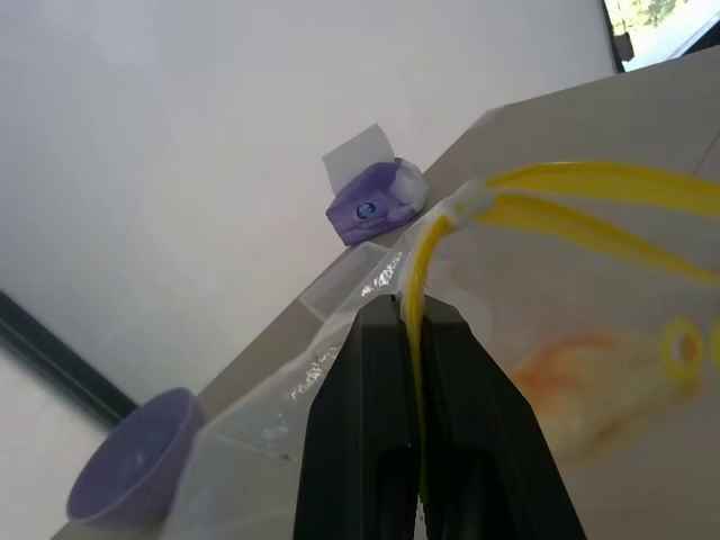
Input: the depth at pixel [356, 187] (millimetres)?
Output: 612 millimetres.
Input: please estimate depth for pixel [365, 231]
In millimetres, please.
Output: 615 millimetres.
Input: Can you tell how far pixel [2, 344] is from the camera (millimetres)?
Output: 638 millimetres.
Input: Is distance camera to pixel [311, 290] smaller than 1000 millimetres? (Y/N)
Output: Y.
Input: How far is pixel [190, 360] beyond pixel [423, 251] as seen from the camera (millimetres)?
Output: 684 millimetres.
